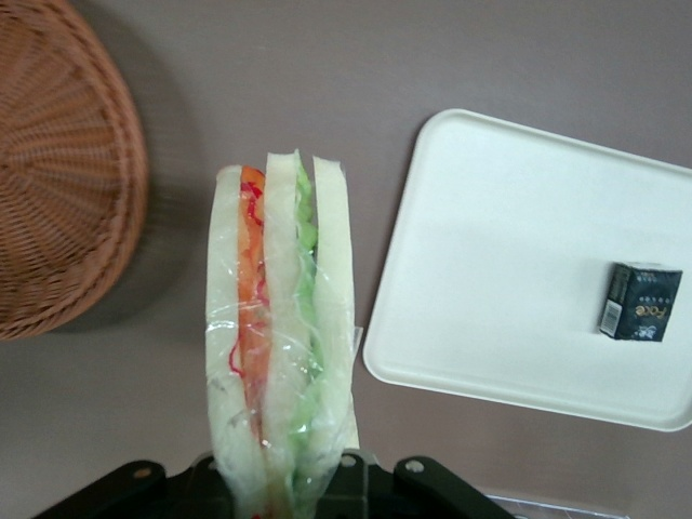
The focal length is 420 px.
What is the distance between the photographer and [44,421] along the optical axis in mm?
425

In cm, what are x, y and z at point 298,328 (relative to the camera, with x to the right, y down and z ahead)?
(-1.3, 1.7, 11.2)

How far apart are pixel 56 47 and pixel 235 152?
0.494 ft

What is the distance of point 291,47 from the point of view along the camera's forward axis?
349mm

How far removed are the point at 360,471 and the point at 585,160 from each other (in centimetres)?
38.0

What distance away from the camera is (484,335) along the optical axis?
0.425 meters

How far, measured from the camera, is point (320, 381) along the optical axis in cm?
11.1

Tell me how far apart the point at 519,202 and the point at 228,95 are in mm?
278

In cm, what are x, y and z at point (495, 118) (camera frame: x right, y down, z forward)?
(12.9, -12.8, 36.6)

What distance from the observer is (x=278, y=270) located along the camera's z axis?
0.116m

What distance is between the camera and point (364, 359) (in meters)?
0.419

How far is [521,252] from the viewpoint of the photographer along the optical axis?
0.404 metres

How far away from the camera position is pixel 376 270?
15.85 inches

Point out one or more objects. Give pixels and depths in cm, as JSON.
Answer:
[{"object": "sandwich", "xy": [280, 335], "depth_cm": 11.1}, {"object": "cream tray", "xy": [508, 271], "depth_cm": 40.8}, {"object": "reddish-brown basket", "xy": [65, 185], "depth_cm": 35.1}]

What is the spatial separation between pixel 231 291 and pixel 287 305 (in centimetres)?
1.6

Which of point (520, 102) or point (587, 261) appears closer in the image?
point (520, 102)

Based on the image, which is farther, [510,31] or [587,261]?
[587,261]

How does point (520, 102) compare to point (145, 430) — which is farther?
point (145, 430)
